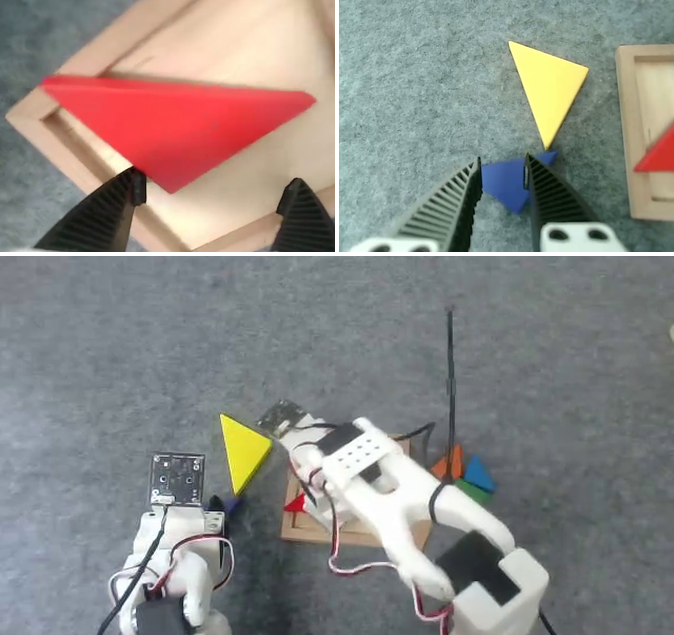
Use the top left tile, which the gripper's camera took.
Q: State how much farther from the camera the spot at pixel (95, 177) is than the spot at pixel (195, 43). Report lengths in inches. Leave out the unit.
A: 0.9
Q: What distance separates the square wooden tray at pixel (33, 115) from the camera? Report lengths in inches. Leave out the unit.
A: 4.2
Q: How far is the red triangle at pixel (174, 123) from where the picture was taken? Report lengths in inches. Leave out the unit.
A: 4.2
